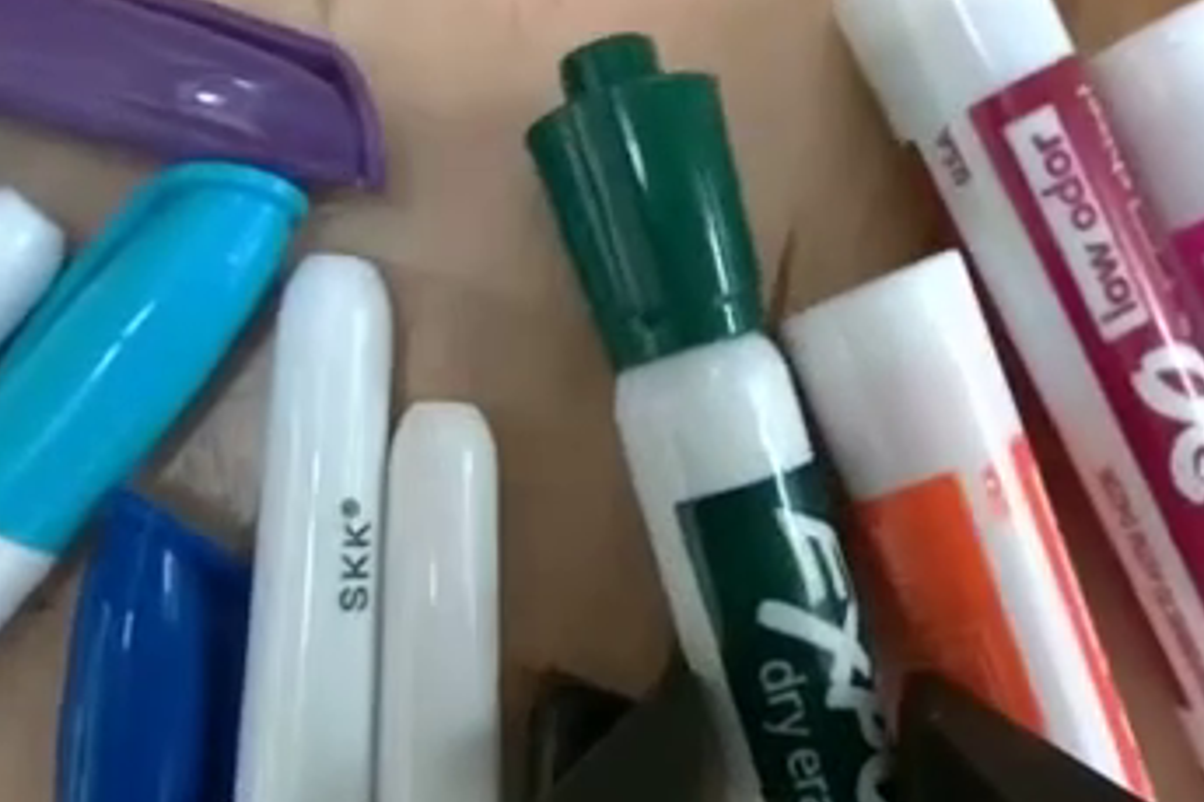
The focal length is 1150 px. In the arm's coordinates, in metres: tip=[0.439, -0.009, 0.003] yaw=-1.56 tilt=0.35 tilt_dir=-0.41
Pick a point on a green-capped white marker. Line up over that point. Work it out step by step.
Green-capped white marker: pixel (722, 478)
Going straight down, the gripper lands at: (823, 743)
Error right in the picture: about -0.011 m
Error up in the picture: about 0.025 m
Picture right, in the arm's axes = (cos(yaw), sin(yaw)) = (cos(-1.56), sin(-1.56)) = (0.011, -1.000)
Picture up, in the arm's axes = (-sin(yaw), cos(yaw)) = (1.000, 0.011)
Move = error right * picture right + error up * picture up = -0.011 * (0.011, -1.000) + 0.025 * (1.000, 0.011) = (0.025, 0.011) m
Goal = tip + move = (0.439, -0.009) + (0.025, 0.011) = (0.464, 0.002) m
Distance to move = sqrt(0.025^2 + 0.011^2) = 0.027 m
Lined up before moving (within 0.02 m)? 0.027 >= 0.02, so no
